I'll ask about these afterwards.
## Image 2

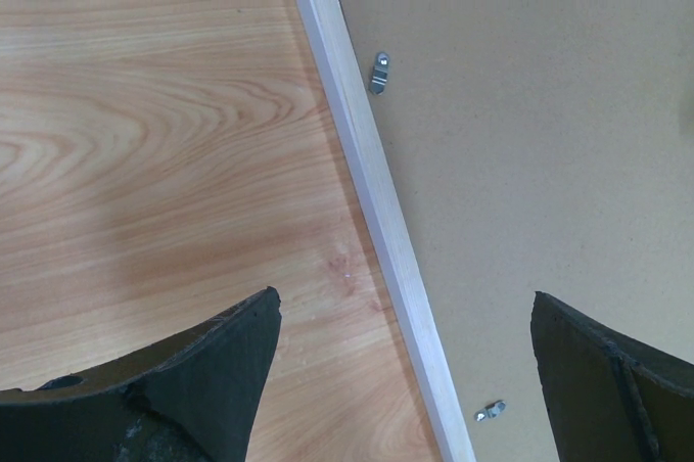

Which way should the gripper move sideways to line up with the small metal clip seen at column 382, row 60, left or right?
Left
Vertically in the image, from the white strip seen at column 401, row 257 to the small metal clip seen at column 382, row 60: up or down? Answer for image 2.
Up
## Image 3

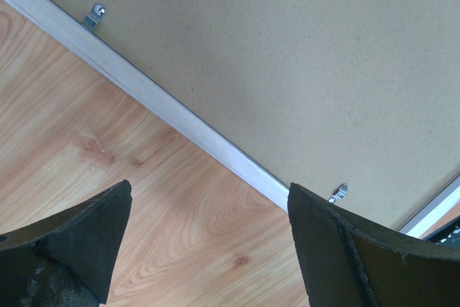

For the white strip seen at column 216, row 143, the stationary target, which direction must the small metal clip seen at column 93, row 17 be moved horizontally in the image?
Right
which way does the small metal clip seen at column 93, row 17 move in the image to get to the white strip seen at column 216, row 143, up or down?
Down
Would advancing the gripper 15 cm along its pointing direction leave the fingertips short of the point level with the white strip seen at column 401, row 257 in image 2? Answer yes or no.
No
